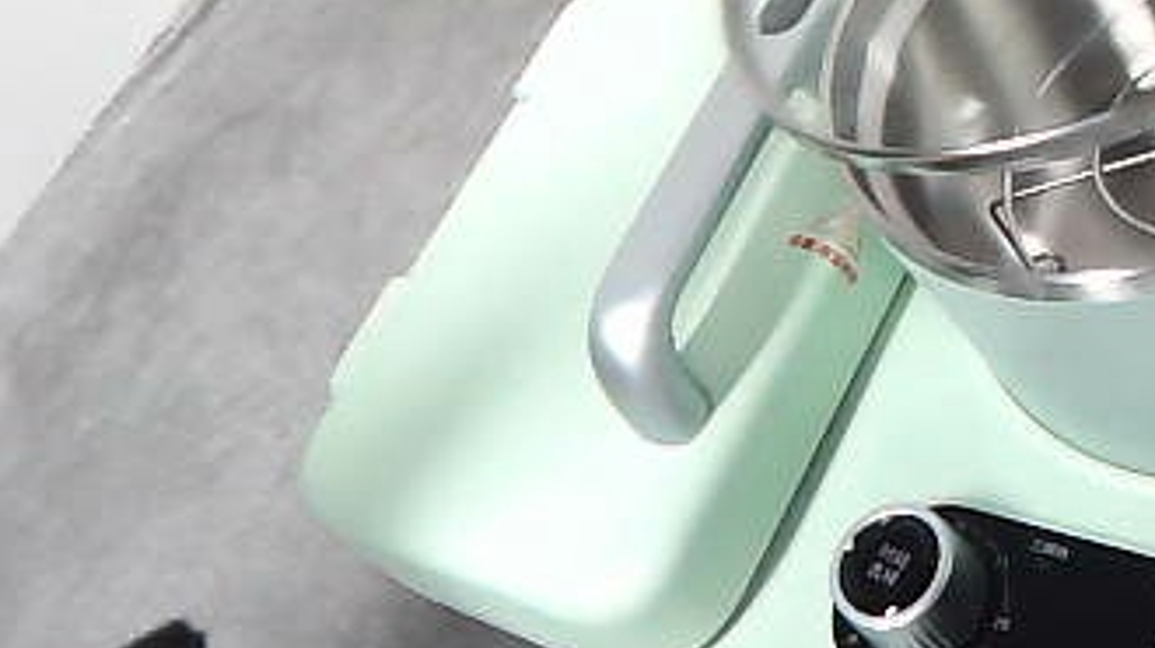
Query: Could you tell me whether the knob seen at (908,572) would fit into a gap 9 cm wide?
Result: yep
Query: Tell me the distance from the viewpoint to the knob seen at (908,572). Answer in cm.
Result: 36.8
